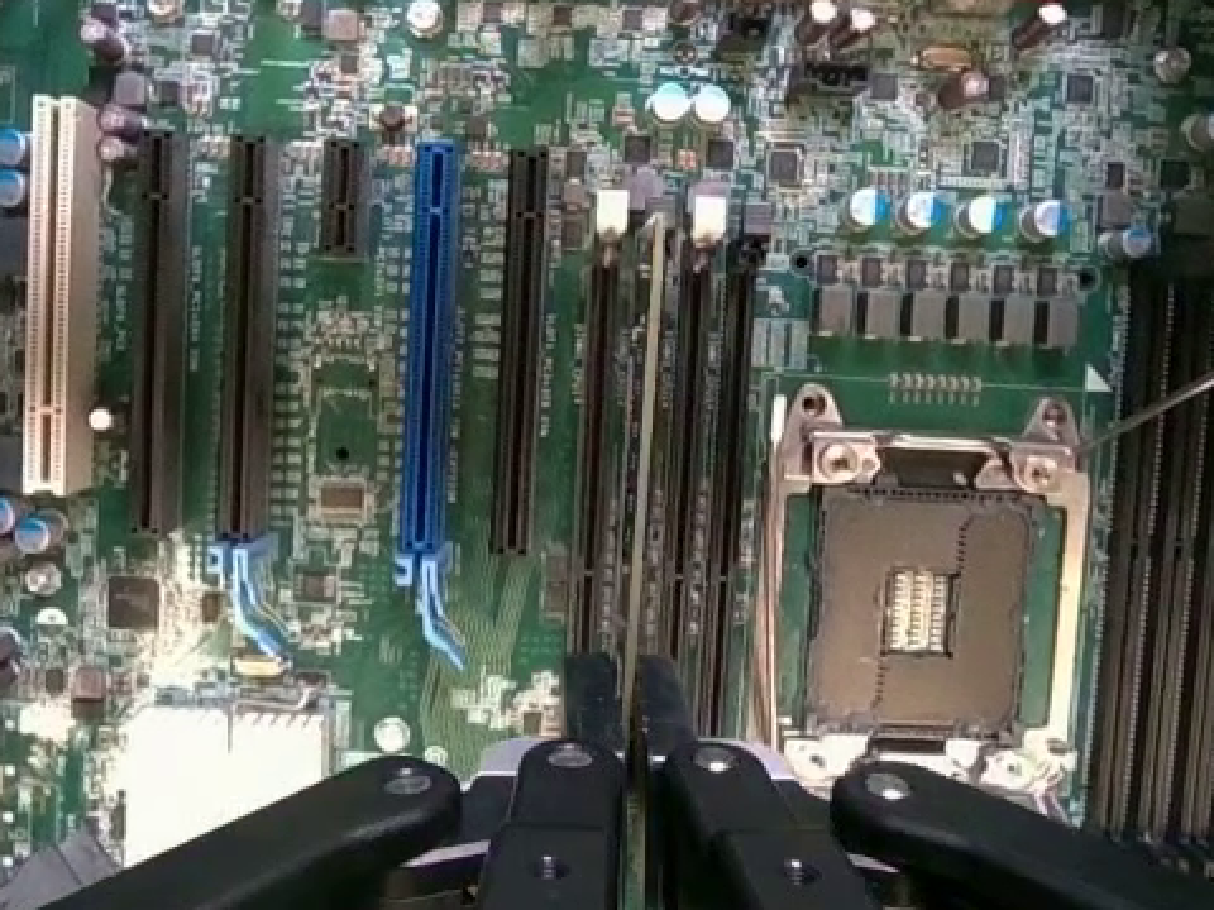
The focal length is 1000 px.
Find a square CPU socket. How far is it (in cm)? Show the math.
Pixel: (921, 570)
Edges: (910, 730), (928, 493)
Span in pixels = sqrt((928 - 910)^2 + (730 - 493)^2) = 238 px
Actual span ≈ 5.6 cm
Depth = focal length * actual span / span in pixels = 1000 * 5.6 / 238 = 23.5 cm
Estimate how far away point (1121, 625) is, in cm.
22.9
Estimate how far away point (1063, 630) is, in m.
0.232
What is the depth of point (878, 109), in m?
0.225
